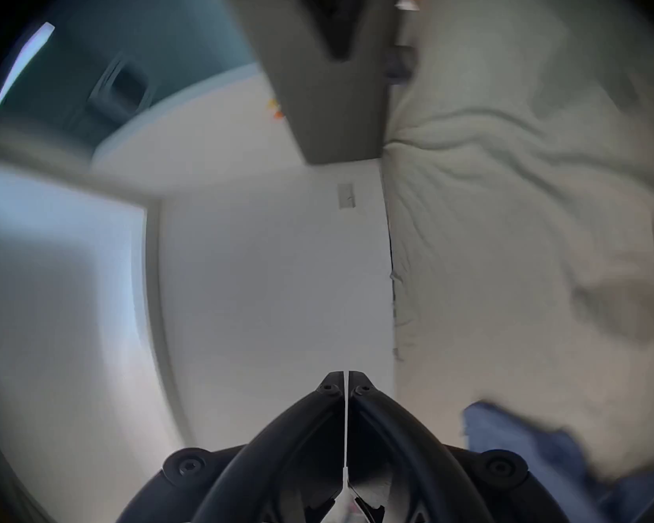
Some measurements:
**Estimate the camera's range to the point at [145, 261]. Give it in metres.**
1.453

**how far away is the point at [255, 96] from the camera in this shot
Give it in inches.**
32.7

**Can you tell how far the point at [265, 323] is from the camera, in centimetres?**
144.8

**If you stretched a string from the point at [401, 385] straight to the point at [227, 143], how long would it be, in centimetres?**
174.1

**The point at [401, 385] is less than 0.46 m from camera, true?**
No

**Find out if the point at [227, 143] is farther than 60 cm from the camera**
Yes

